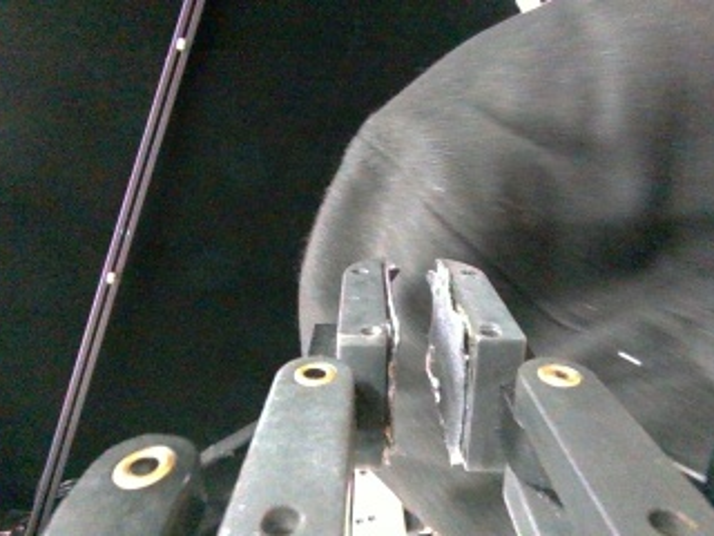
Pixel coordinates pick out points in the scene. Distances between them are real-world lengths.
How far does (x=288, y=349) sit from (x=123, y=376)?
0.400 meters

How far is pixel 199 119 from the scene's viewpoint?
108.4 centimetres

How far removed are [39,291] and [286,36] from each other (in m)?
0.781

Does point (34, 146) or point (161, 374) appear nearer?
point (34, 146)

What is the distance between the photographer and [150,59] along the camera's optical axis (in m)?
1.016

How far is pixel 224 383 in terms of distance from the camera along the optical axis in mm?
1258

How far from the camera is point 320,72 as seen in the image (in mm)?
1143

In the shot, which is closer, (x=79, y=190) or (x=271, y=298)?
(x=79, y=190)

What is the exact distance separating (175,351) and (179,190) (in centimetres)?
39.2

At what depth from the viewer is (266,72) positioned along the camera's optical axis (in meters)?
1.106

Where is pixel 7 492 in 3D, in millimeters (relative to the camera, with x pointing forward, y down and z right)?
(1140, 523, -813)

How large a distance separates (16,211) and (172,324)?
0.399 metres

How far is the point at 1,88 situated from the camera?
950mm

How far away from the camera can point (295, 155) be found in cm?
117.0

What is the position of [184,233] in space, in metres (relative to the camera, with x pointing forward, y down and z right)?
(1.130, -0.080, -0.399)

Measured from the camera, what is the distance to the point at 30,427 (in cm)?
111.8

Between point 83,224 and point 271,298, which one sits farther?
point 271,298

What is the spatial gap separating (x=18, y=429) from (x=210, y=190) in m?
0.696

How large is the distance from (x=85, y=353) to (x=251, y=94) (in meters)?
0.692

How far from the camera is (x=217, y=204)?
1.140 m

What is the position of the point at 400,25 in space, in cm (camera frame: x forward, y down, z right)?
(117.0, -58.8, 10.6)
